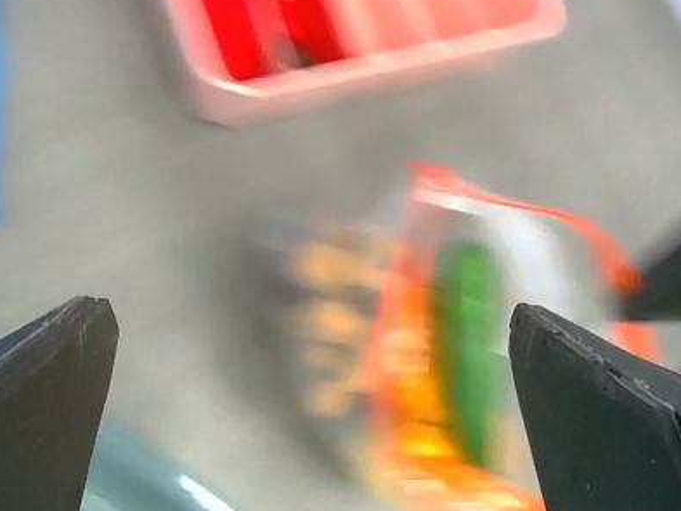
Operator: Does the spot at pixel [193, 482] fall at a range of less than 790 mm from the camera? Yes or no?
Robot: yes
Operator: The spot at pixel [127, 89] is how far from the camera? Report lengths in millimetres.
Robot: 493 mm
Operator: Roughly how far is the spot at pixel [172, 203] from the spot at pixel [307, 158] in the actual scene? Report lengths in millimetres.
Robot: 113 mm
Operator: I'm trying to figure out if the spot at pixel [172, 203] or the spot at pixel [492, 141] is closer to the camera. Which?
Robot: the spot at pixel [172, 203]
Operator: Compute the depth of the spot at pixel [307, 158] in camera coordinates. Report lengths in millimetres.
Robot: 534 mm
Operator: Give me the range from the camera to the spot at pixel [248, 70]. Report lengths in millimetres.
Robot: 466 mm
